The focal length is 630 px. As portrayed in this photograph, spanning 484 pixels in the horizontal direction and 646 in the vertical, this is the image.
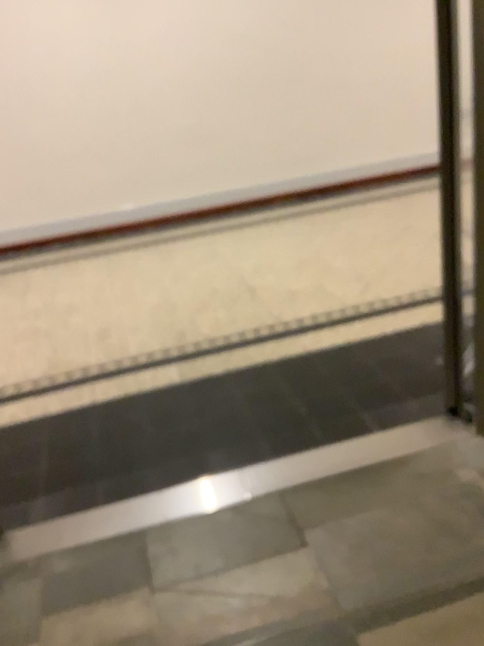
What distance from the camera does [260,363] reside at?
296cm

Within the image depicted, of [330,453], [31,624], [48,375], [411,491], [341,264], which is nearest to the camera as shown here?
[31,624]

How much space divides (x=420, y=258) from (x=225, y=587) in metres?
2.78

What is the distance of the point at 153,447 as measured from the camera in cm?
241

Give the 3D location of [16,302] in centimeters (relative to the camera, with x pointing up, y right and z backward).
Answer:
(14, -153, -427)

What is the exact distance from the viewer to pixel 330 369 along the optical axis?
2810 mm

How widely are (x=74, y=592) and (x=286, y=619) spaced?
0.60 meters

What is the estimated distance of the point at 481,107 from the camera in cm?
185

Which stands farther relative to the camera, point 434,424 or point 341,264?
point 341,264

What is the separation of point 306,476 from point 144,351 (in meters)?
1.38

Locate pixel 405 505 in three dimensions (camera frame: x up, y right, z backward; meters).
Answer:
(-0.55, 0.50, -1.93)

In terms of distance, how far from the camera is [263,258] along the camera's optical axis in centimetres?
442

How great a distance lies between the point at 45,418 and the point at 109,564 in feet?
3.29

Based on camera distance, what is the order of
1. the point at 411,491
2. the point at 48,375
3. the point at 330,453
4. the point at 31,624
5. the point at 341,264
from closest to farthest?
the point at 31,624 < the point at 411,491 < the point at 330,453 < the point at 48,375 < the point at 341,264

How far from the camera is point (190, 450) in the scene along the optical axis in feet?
7.74

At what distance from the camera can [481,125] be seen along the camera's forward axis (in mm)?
1835

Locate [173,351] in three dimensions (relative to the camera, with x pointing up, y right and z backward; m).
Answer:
(-0.15, -0.35, -3.19)

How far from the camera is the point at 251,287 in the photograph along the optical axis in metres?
3.91

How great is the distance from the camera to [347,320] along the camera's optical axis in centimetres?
328

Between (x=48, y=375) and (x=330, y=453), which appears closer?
(x=330, y=453)

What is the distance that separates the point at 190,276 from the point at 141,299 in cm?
45

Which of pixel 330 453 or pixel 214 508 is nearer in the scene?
pixel 214 508

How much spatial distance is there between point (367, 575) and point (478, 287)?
3.08 ft
